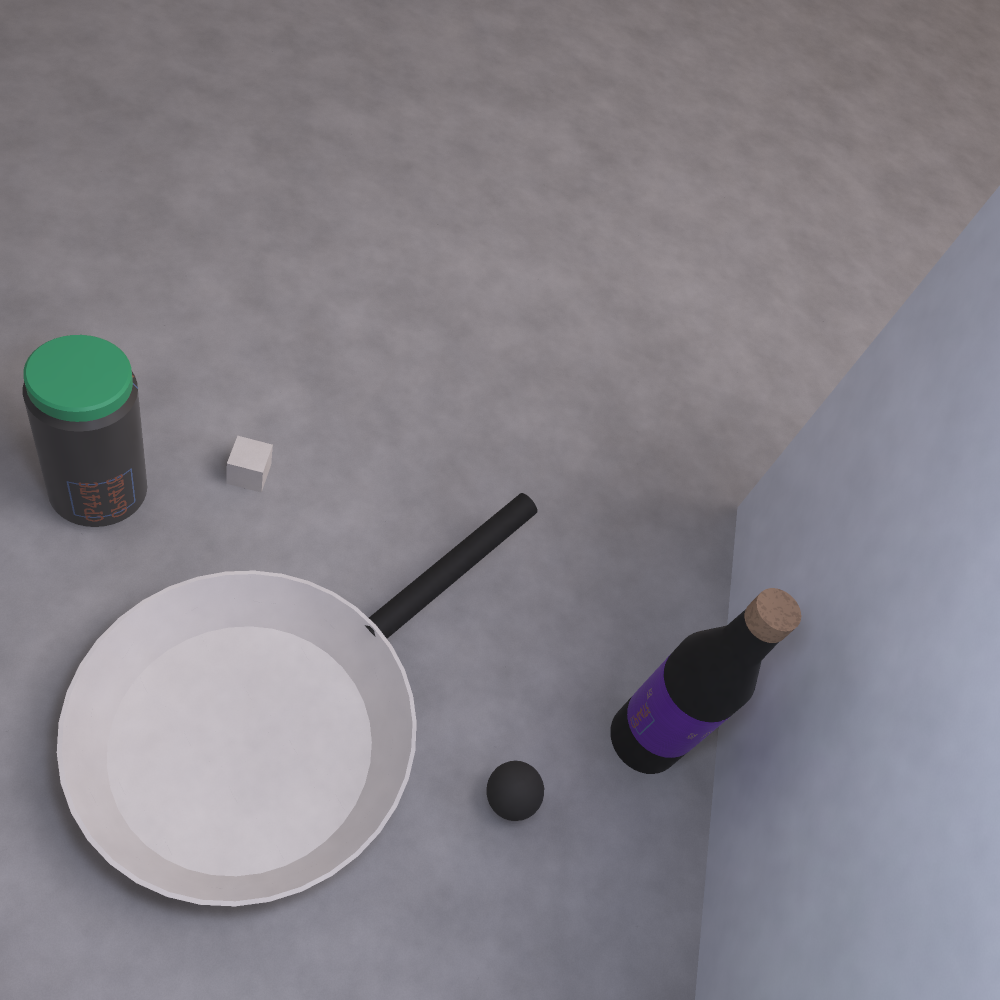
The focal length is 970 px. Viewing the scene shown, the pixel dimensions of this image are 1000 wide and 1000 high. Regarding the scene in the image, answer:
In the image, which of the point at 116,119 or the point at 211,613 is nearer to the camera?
the point at 211,613

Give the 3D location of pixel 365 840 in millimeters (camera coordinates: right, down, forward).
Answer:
(-90, 228, 647)

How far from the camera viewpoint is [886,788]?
0.53 meters

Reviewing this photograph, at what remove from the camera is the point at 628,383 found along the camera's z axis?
3.296ft

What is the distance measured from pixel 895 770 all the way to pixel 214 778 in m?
0.45

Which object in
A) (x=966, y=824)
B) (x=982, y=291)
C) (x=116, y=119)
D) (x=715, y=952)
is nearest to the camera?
(x=966, y=824)

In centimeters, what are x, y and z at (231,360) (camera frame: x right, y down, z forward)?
(-24.9, -12.9, 89.6)

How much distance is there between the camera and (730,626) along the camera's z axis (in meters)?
0.63

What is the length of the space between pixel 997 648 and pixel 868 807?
12.7cm

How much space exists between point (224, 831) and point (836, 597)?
1.487 ft

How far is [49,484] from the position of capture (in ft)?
2.41

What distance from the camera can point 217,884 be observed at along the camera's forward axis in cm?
63.3

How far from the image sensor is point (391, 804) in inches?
26.19

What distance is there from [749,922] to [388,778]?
10.35 inches

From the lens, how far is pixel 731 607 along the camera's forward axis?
34.33 inches

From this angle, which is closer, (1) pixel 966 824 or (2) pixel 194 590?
(1) pixel 966 824

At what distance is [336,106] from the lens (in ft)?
3.74

